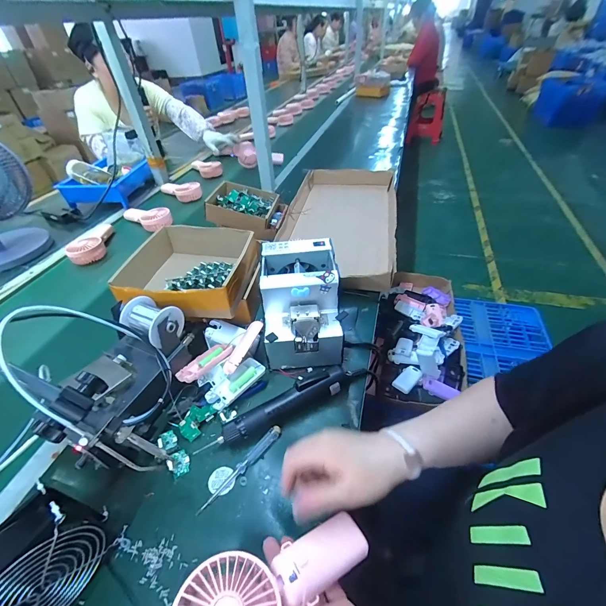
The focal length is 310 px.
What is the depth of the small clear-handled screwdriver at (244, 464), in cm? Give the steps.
Edges: (278, 426), (197, 515)
Physical span parallel to the image plane ≈ 16.1 cm
Span in the image = √((278 − 197)² + (515 − 426)²) = 120 px
Depth = focal length × physical span ÷ span in the image = 310 × 16.1 ÷ 120 = 41.6 cm
